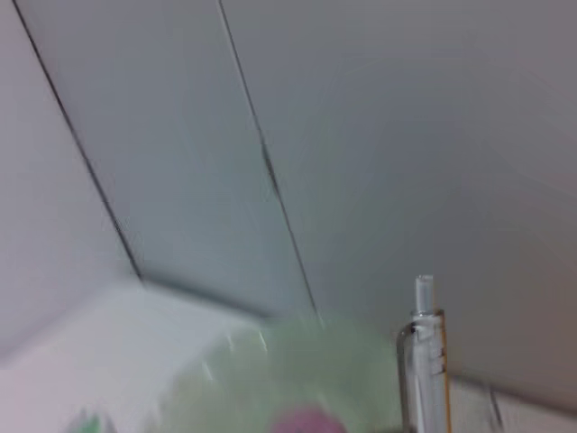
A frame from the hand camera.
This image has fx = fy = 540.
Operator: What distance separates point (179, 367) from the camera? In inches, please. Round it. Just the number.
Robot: 25
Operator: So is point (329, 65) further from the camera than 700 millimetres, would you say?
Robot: No.
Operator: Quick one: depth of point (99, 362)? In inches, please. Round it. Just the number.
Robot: 28
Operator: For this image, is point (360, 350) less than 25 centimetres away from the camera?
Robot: No.
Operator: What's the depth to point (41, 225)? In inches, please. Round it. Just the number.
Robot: 30
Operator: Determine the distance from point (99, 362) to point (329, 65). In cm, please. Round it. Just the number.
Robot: 51
